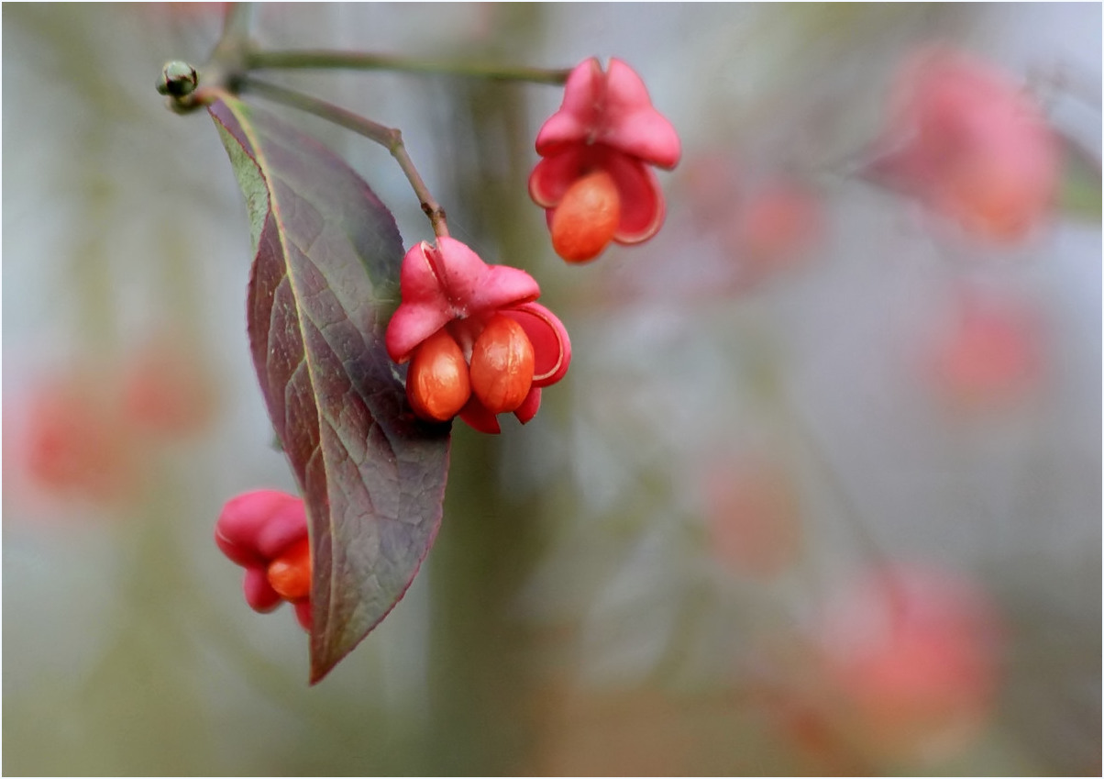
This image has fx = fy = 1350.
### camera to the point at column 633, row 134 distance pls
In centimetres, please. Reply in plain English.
The point at column 633, row 134 appears at a camera distance of 11.5 cm.

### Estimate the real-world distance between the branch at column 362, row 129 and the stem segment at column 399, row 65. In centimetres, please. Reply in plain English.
The straight-line distance between the branch at column 362, row 129 and the stem segment at column 399, row 65 is 1.6 cm.

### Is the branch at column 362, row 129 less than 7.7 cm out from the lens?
no

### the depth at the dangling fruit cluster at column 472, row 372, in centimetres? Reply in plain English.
From the lens, the dangling fruit cluster at column 472, row 372 is about 9.8 cm away.

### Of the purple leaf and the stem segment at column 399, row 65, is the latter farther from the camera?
yes

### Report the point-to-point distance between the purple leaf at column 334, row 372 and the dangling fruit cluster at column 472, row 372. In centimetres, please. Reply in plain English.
Going straight from the purple leaf at column 334, row 372 to the dangling fruit cluster at column 472, row 372 covers 1.1 cm.

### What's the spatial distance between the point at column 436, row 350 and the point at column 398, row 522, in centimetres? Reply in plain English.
Straight-line distance, the point at column 436, row 350 to the point at column 398, row 522: 1.4 cm.

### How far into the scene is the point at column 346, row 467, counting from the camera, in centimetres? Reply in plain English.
The point at column 346, row 467 is at a depth of 8.9 cm.

